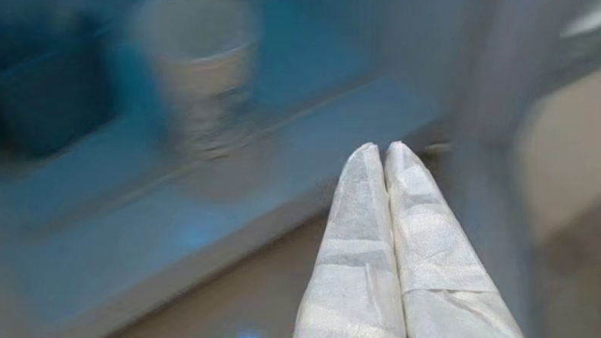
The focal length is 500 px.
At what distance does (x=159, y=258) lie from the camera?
12.76 inches

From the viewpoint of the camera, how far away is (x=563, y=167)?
452 millimetres

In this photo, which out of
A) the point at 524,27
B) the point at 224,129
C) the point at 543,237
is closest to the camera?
the point at 524,27

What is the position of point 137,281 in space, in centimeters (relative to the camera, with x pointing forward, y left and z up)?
(31.4, 10.0, -6.9)

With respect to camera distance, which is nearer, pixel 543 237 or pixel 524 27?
pixel 524 27

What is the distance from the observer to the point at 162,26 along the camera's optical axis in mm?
324

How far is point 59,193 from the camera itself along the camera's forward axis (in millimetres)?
358

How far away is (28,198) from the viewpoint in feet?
1.167

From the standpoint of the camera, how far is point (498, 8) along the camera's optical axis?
315 millimetres

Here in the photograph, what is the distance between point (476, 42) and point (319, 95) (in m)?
0.139

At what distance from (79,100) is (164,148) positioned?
0.066m

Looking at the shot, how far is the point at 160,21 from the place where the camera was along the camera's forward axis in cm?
32.6

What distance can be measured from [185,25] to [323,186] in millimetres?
144

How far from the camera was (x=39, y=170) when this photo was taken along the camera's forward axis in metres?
0.372

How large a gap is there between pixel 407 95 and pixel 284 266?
0.181m

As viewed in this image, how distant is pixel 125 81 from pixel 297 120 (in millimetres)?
147

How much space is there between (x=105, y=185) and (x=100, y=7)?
0.441 feet

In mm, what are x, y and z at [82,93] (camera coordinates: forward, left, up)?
(366, 153, 53)

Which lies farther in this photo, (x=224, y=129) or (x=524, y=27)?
(x=224, y=129)

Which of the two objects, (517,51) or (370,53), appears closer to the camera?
(517,51)

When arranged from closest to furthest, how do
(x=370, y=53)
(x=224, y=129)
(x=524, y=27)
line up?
(x=524, y=27)
(x=224, y=129)
(x=370, y=53)

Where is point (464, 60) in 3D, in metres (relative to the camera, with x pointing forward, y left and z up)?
(0.361, -0.121, 0.080)

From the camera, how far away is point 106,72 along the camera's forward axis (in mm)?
374
